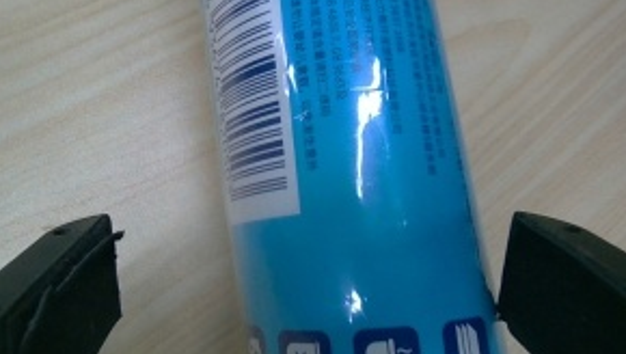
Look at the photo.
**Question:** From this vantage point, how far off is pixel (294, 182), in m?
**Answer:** That's 0.093m.

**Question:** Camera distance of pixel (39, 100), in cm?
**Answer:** Looks like 12.8cm.

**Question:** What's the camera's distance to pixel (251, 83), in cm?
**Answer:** I'd estimate 10.0cm.

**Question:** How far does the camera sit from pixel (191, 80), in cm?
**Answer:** Estimated at 14.4cm.

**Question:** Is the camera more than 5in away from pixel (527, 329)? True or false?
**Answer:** False

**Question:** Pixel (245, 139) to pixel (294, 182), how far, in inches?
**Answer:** roughly 0.6in

